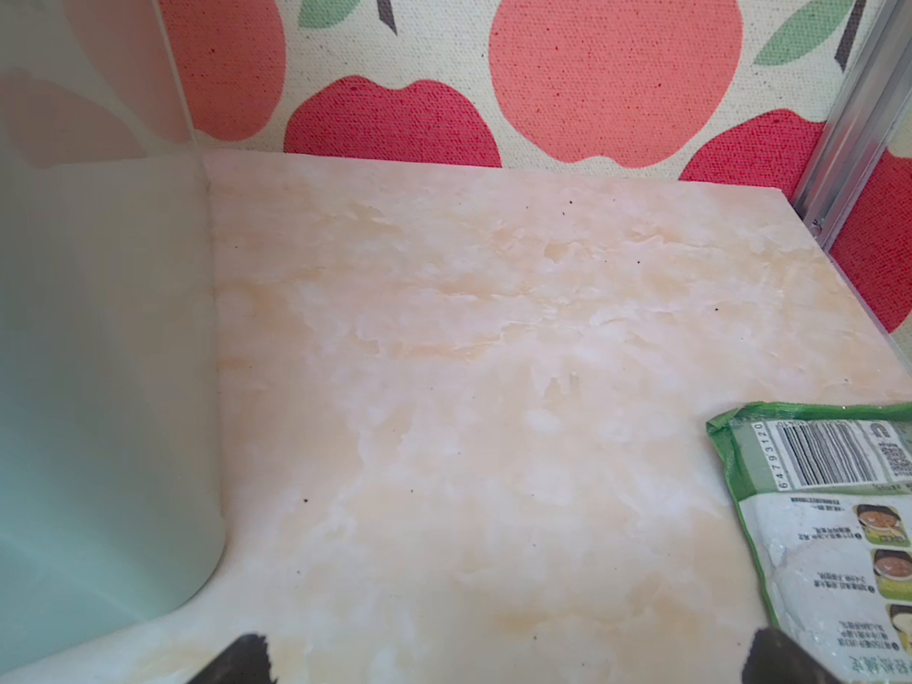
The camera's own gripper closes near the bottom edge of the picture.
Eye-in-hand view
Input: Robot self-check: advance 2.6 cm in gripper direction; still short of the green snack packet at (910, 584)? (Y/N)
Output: Y.
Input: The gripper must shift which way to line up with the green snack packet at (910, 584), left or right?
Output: Right.
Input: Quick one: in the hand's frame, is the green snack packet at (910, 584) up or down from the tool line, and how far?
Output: 5.6 cm down.
